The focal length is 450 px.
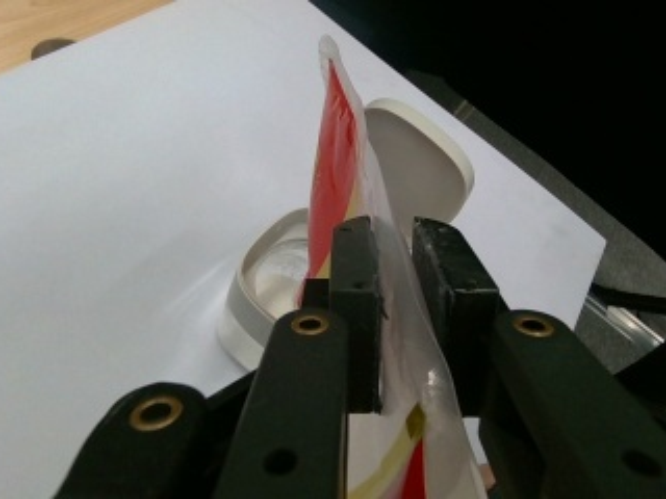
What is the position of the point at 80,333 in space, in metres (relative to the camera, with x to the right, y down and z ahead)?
(-0.160, 0.053, 0.290)

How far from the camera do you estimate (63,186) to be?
0.331 metres

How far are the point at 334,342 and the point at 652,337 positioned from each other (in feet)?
5.296

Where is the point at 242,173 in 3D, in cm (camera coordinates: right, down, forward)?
(-7.6, -6.4, 38.4)

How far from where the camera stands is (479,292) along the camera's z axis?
3.12 inches

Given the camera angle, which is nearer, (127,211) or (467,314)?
(467,314)

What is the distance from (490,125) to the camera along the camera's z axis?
1.497m

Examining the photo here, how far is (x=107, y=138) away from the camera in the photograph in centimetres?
35.9

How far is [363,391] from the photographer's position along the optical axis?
83 millimetres

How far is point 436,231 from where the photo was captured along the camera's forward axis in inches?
4.11

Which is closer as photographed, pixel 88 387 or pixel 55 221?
pixel 88 387

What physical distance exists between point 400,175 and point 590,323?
1.387 meters

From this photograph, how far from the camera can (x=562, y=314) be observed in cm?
42.1

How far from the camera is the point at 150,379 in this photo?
11.46 inches

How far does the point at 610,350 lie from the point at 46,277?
1.492 metres

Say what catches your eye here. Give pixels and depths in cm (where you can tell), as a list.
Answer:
- tub [265, 292]: 24.1 cm
- pouch [338, 156]

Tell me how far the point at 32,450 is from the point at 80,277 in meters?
0.106

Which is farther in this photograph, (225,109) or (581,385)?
(225,109)
